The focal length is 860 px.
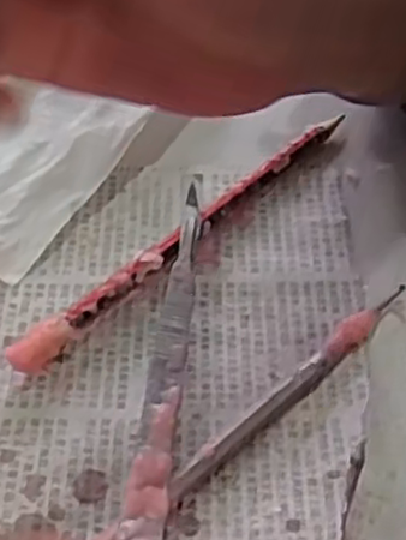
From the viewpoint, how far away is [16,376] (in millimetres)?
264

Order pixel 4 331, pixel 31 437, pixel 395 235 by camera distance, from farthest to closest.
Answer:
pixel 395 235 > pixel 4 331 > pixel 31 437

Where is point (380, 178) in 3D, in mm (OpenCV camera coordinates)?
(66, -35, 325)

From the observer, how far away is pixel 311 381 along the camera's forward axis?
26.0 centimetres

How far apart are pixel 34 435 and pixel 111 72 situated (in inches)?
4.23

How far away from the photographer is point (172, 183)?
0.321 meters

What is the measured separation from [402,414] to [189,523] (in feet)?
0.235

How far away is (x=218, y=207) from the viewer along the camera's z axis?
0.983ft

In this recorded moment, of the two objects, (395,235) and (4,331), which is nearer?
(4,331)

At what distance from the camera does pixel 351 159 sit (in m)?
0.328

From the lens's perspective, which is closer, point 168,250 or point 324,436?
point 324,436

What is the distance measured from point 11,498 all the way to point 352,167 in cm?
17.5

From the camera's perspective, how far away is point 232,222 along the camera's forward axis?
302 mm

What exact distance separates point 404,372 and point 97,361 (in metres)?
0.095

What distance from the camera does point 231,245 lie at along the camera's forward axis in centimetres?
29.7

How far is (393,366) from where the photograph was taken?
0.268 meters

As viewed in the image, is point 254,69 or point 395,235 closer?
point 254,69

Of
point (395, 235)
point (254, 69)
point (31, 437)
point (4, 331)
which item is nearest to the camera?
point (254, 69)

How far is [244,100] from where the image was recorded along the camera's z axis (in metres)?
0.235

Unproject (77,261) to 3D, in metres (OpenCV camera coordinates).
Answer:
(-0.044, -0.003, 0.295)

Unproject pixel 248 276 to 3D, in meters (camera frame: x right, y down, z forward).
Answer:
(0.015, 0.002, 0.290)

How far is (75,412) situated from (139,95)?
9.6 cm

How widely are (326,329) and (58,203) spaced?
0.339 ft
